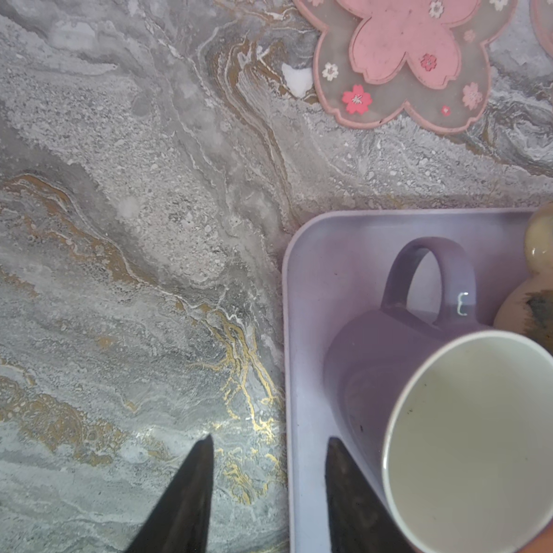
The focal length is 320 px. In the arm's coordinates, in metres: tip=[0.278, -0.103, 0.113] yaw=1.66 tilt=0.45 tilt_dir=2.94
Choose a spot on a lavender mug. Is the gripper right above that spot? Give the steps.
Lavender mug: pixel (383, 369)
Going straight down, the gripper lands at: (243, 355)
Offset right in the picture ~ 0.055 m
Offset up in the picture ~ 0.011 m, ignoring height (the point only appears below the landing spot because of the viewpoint)
Picture right, in the arm's axes = (cos(yaw), sin(yaw)) = (cos(1.66), sin(1.66)) = (-0.089, 0.996)
Picture up, in the arm's axes = (-sin(yaw), cos(yaw)) = (-0.996, -0.089)
Move = offset right * picture right + offset up * picture up = 0.055 * (-0.089, 0.996) + 0.011 * (-0.996, -0.089) = (-0.016, 0.054) m
New position = tip + move = (0.278, -0.103) + (-0.016, 0.054) = (0.262, -0.049) m
Distance to move = sqrt((-0.016)**2 + 0.054**2) = 0.056 m
Lined up (within 0.02 m)? 0.056 >= 0.02, so no
